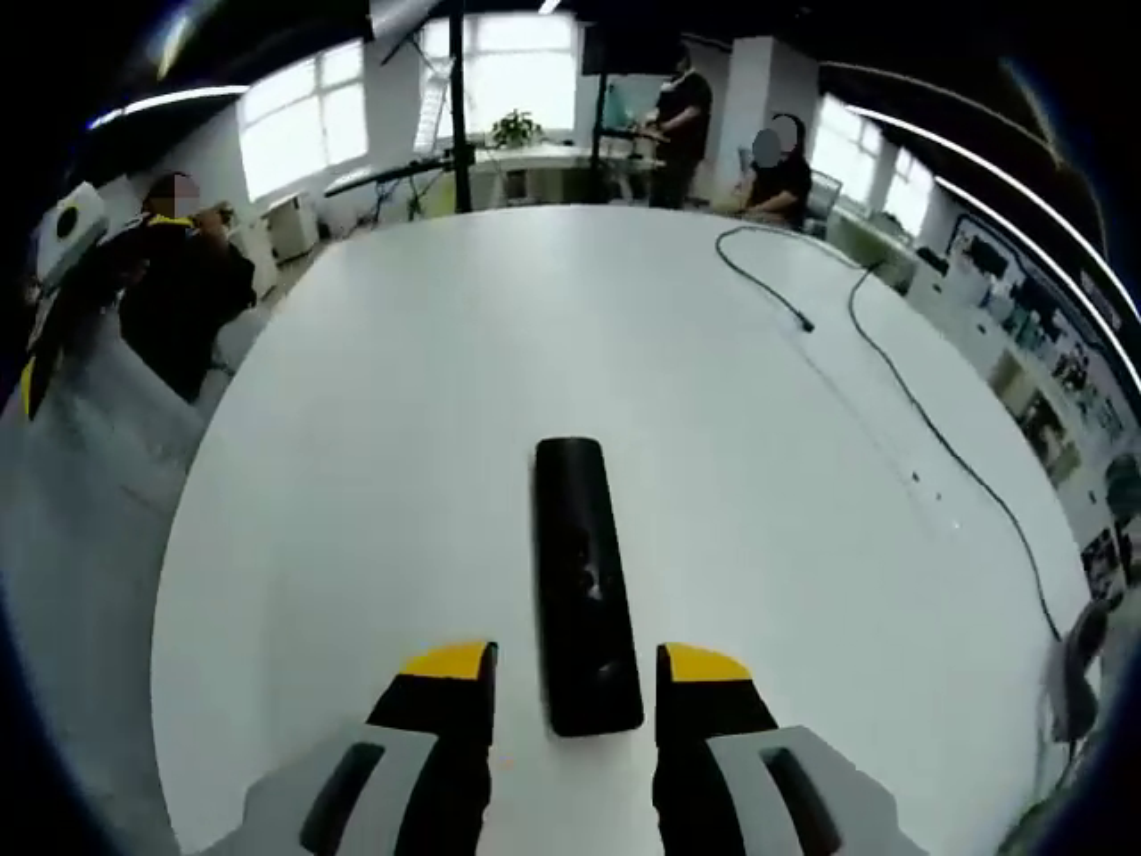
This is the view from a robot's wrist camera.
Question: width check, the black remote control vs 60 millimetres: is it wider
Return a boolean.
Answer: False

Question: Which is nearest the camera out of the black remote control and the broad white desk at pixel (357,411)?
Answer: black remote control

